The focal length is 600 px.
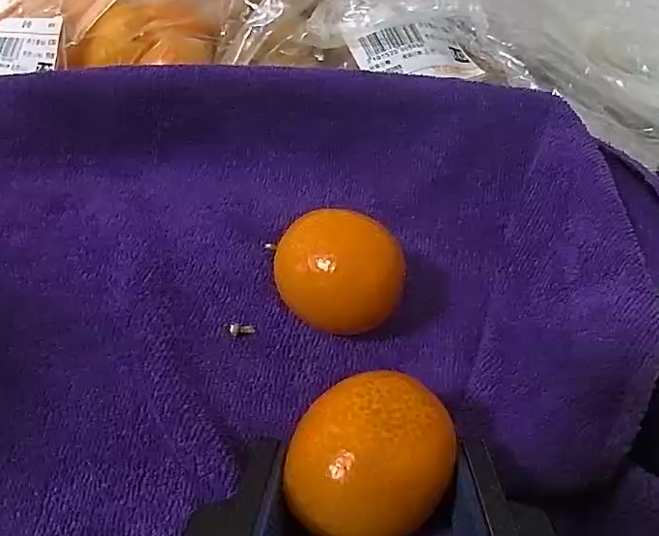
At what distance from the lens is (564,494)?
0.366 feet

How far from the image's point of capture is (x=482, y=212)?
17.7 centimetres

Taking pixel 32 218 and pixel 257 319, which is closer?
pixel 257 319

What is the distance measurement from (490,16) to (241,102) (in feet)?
0.324

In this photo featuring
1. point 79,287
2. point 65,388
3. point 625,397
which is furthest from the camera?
point 79,287

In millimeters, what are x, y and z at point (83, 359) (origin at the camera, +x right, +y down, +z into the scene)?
(-65, 23, 146)

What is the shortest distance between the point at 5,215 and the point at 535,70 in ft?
0.646

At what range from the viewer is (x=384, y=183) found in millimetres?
186

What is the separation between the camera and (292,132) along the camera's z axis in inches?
7.54

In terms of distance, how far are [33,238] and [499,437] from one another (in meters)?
0.154

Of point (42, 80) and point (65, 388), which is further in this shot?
point (42, 80)

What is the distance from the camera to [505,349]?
14.2 centimetres

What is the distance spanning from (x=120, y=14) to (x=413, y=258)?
0.175 meters

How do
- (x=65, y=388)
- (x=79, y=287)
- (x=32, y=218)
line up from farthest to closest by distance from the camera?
(x=32, y=218)
(x=79, y=287)
(x=65, y=388)

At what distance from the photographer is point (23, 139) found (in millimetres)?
199

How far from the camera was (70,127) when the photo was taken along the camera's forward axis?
0.649 feet

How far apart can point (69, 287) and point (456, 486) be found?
0.399 ft

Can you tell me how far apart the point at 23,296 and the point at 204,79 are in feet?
0.297

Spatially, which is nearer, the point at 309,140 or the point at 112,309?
the point at 112,309

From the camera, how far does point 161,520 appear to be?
4.63 inches

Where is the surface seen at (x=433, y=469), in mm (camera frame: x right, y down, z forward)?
(18, 36, 101)

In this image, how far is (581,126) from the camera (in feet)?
0.559

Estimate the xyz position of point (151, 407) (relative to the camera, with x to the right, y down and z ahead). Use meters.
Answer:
(-0.043, 0.033, 0.137)
